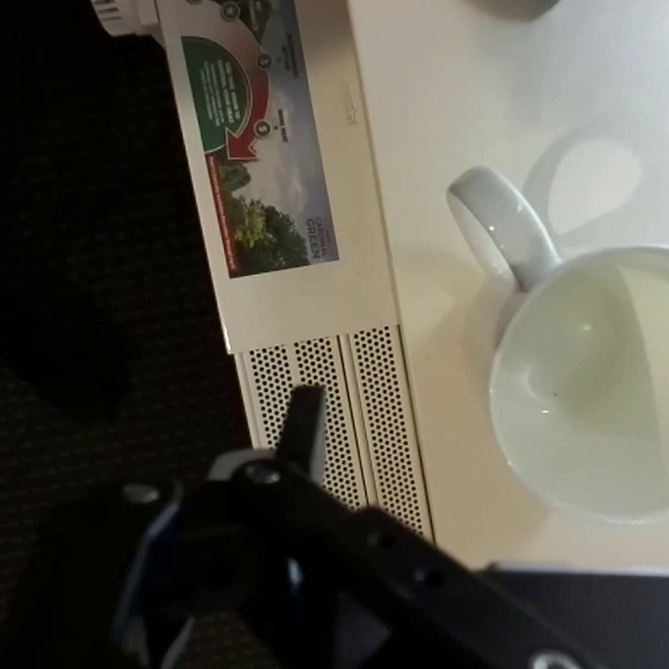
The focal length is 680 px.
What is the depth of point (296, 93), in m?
0.45
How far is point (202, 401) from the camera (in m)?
1.12
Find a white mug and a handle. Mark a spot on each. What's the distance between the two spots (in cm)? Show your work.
White mug: at (635, 340), depth: about 29.2 cm
Handle: at (502, 229), depth: about 21.7 cm
Difference across the image: about 7.8 cm
Depth difference = 29.2 - 21.7 = 7.5 cm
Total distance = sqrt(difference across the image^2 + depth difference^2) = sqrt(7.8^2 + 7.5^2) = 10.8 cm
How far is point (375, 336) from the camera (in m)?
0.49
